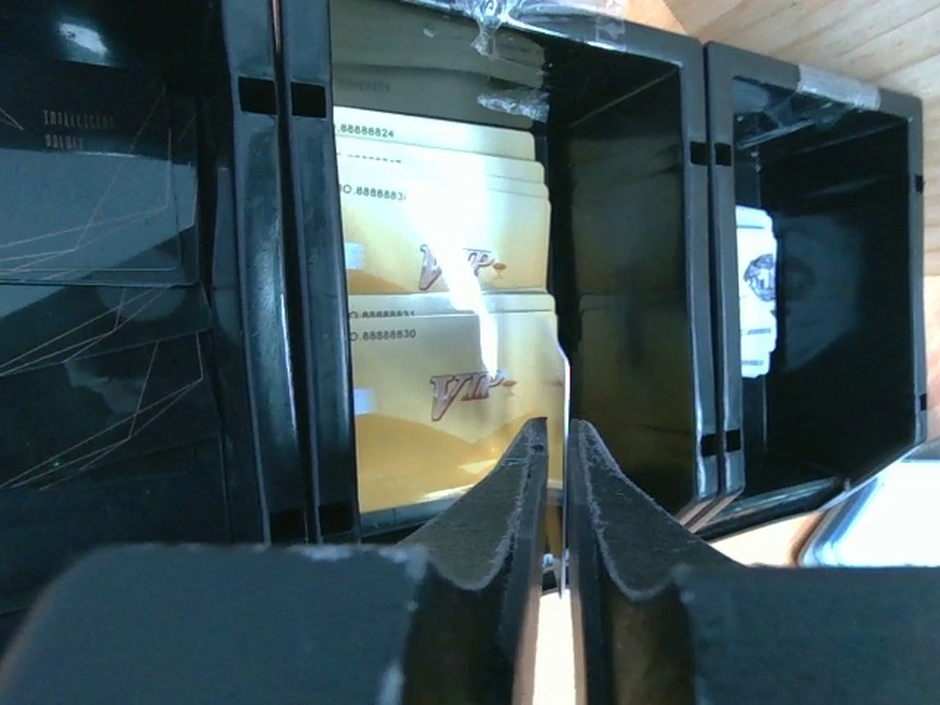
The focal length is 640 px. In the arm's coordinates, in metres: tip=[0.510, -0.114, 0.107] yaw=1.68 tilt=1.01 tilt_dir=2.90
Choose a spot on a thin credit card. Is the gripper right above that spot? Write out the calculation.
Thin credit card: pixel (12, 329)
Going straight down, the gripper lands at: (439, 413)
Gap right in the image ~ -0.116 m
Gap up in the image ~ 0.023 m
Image right, in the arm's axes = (cos(yaw), sin(yaw)) = (cos(1.68), sin(1.68)) = (-0.109, 0.994)
Image up, in the arm's axes = (-sin(yaw), cos(yaw)) = (-0.994, -0.109)
Move = gap right * image right + gap up * image up = -0.116 * (-0.109, 0.994) + 0.023 * (-0.994, -0.109) = (-0.010, -0.118) m
Goal = tip + move = (0.510, -0.114) + (-0.010, -0.118) = (0.500, -0.232) m
Distance to move = sqrt((-0.010)**2 + (-0.118)**2) = 0.118 m
Lined up (within 0.02 m)? 0.118 >= 0.02, so no
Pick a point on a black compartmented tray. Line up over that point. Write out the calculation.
Black compartmented tray: pixel (817, 135)
Going straight down, the gripper lands at: (439, 413)
Gap right in the image ~ 0.152 m
Gap up in the image ~ 0.116 m
Image right, in the arm's axes = (cos(yaw), sin(yaw)) = (cos(1.68), sin(1.68)) = (-0.109, 0.994)
Image up, in the arm's axes = (-sin(yaw), cos(yaw)) = (-0.994, -0.109)
Move = gap right * image right + gap up * image up = 0.152 * (-0.109, 0.994) + 0.116 * (-0.994, -0.109) = (-0.132, 0.138) m
Goal = tip + move = (0.510, -0.114) + (-0.132, 0.138) = (0.378, 0.024) m
Distance to move = sqrt((-0.132)**2 + 0.138**2) = 0.191 m
Lined up before moving (within 0.02 m)? 0.191 >= 0.02, so no
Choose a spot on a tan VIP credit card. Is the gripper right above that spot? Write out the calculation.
Tan VIP credit card: pixel (435, 235)
Going straight down, the gripper lands at: (439, 413)
Gap right in the image ~ -0.002 m
Gap up in the image ~ 0.062 m
Image right, in the arm's axes = (cos(yaw), sin(yaw)) = (cos(1.68), sin(1.68)) = (-0.109, 0.994)
Image up, in the arm's axes = (-sin(yaw), cos(yaw)) = (-0.994, -0.109)
Move = gap right * image right + gap up * image up = -0.002 * (-0.109, 0.994) + 0.062 * (-0.994, -0.109) = (-0.061, -0.009) m
Goal = tip + move = (0.510, -0.114) + (-0.061, -0.009) = (0.449, -0.123) m
Distance to move = sqrt((-0.061)**2 + (-0.009)**2) = 0.062 m
Lined up (within 0.02 m)? 0.062 >= 0.02, so no
